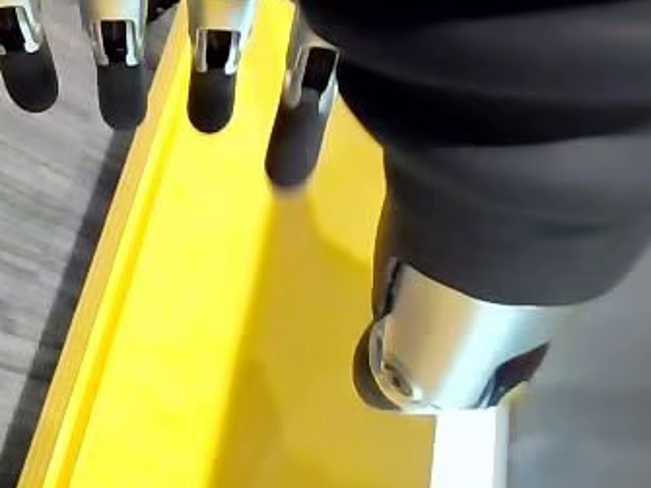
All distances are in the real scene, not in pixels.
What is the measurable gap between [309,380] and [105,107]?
437mm

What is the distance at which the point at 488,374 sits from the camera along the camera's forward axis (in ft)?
0.36

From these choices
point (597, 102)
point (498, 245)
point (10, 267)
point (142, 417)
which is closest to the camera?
point (597, 102)

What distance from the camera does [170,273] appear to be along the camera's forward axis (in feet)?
1.58

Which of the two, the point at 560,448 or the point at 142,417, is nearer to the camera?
the point at 142,417

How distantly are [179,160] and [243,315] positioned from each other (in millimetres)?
150

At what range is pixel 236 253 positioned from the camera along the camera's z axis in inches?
20.86

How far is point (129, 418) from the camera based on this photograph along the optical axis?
444 millimetres

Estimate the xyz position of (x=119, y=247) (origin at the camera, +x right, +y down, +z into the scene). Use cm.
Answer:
(-17.8, 0.3, 49.0)

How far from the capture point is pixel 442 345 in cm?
10.2

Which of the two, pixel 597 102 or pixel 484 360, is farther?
pixel 484 360

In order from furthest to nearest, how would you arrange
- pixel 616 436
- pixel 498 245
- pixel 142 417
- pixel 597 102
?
1. pixel 616 436
2. pixel 142 417
3. pixel 498 245
4. pixel 597 102

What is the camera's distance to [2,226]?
58.3 centimetres

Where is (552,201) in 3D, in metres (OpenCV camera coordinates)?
(0.023, -0.005, 0.066)

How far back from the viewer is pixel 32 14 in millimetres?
127

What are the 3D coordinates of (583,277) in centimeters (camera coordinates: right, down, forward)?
(3.1, 0.4, 7.9)

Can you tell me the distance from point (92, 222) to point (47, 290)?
9.3cm

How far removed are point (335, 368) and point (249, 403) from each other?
108 millimetres

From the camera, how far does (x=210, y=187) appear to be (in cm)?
51.9

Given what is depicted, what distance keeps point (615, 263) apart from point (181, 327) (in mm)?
440

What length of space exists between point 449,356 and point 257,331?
0.45 m

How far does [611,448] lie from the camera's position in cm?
96.5
